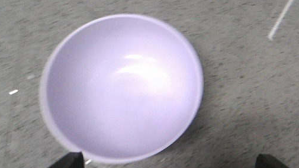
In reality, the bowl at pixel column 121, row 87 is 13.8 cm wide.
